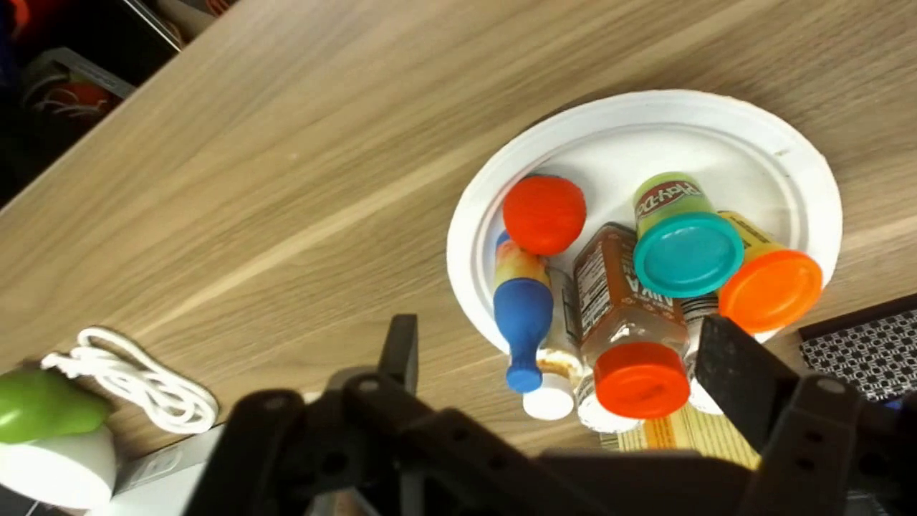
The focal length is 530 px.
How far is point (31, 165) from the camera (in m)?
0.919
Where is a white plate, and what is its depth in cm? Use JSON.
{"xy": [717, 153], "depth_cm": 27.6}
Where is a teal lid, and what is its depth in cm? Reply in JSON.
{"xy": [688, 254], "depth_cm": 25.0}
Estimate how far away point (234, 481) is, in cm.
8.6
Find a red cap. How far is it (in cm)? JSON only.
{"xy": [641, 380], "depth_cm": 24.0}
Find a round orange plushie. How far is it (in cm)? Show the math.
Position in the image: (544, 216)
Endpoints: (503, 216), (586, 216)
Apparent size = 586 - 503 = 83 px
Real size ~ 4.3 cm
Distance from the camera = focal length * real size / apparent size = 530 * 4.3 / 83 = 27.5 cm
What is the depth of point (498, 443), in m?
0.089
